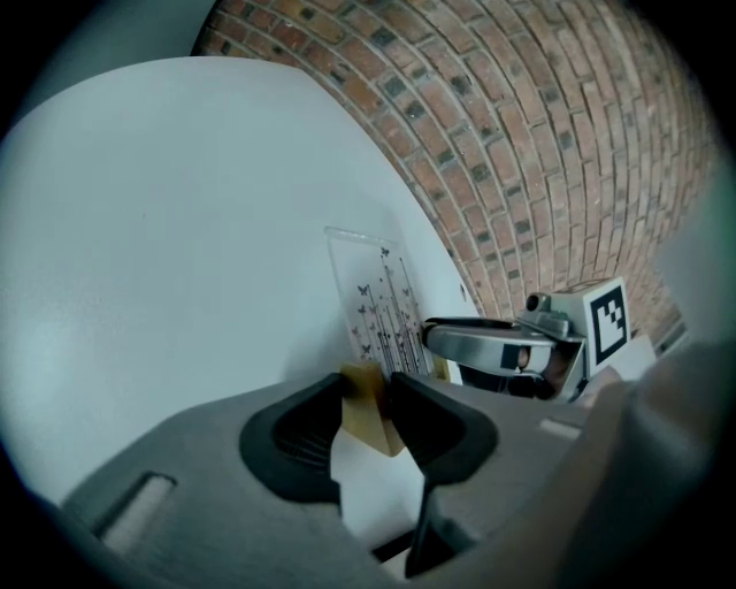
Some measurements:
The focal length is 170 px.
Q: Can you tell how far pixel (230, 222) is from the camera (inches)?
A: 3.5 inches.
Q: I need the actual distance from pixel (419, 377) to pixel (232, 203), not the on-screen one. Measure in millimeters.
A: Roughly 157 millimeters in a straight line.
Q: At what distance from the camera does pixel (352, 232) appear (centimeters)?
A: Close to 17.7 centimeters.
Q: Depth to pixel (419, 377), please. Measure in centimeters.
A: It's about 8.4 centimeters away.
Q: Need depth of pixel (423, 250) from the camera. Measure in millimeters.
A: Depth: 332 millimeters.
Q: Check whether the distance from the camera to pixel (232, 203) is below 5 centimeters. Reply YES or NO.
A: NO
